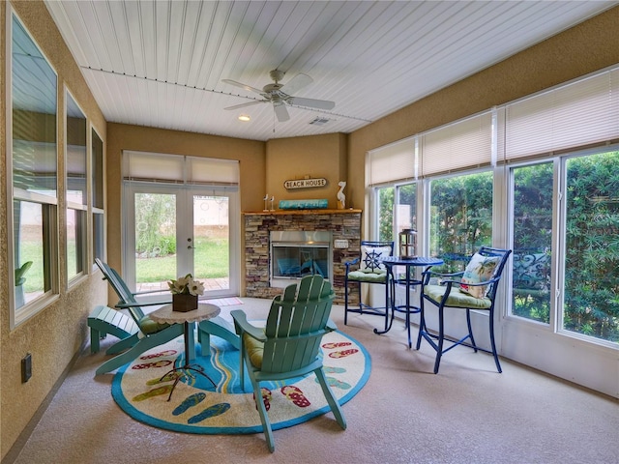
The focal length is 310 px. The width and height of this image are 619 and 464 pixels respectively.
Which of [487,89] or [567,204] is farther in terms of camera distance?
[487,89]

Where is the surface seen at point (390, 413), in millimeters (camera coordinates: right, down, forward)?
(544, 1223, 2104)

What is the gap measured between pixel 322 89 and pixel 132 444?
3.57m

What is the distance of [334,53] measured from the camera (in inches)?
111

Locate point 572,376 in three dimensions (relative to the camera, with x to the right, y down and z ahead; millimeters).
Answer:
(2096, 1154, 2490)

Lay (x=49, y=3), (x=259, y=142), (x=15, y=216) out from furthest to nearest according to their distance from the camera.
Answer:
(x=259, y=142)
(x=49, y=3)
(x=15, y=216)

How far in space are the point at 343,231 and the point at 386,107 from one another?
6.30 ft

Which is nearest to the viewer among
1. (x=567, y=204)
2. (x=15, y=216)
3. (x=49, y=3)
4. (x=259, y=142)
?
(x=15, y=216)

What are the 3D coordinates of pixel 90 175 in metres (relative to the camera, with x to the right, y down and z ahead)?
(-2.53, -0.65, 3.60)

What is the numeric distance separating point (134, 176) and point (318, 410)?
4.44 meters

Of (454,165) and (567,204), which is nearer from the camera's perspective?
(567,204)

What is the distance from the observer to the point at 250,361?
210 centimetres

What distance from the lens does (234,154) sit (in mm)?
5535

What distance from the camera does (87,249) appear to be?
3.46 m

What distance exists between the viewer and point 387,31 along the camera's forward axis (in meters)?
2.49

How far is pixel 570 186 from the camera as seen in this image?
258 cm

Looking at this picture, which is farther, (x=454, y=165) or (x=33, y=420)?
(x=454, y=165)

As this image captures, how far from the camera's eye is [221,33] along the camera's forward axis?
2.51m

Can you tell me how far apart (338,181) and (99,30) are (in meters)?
3.60

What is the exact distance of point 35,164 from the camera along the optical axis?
2051mm

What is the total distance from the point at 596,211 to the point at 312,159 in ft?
12.5

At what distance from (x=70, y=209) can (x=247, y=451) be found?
103 inches

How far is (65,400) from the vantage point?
2.25 metres
